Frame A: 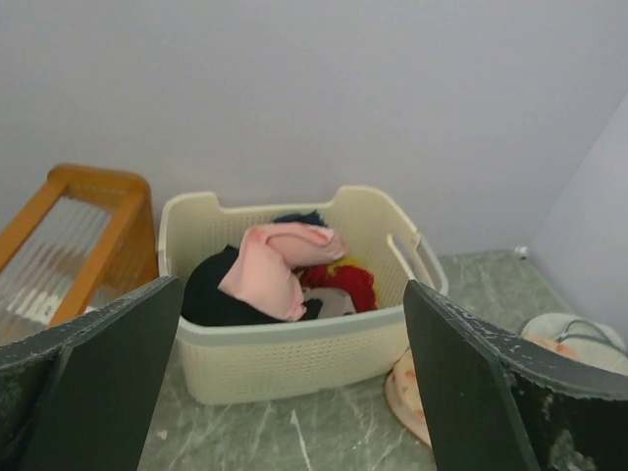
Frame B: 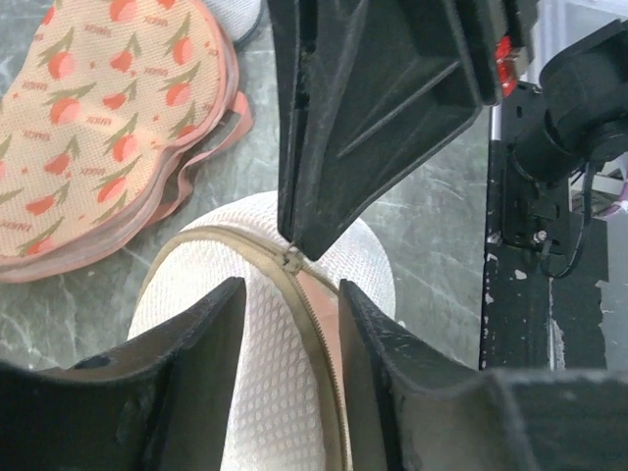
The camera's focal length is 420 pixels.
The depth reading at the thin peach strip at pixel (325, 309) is 14.3 cm.
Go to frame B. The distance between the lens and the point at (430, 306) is 38.4 cm.
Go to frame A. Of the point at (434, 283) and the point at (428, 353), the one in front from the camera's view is the point at (428, 353).
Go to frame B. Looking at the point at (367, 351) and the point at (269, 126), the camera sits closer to the point at (367, 351).
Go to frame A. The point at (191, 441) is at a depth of 55.5 cm.
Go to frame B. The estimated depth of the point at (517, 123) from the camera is 45.6 cm.
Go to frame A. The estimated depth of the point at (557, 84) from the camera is 72.4 cm.
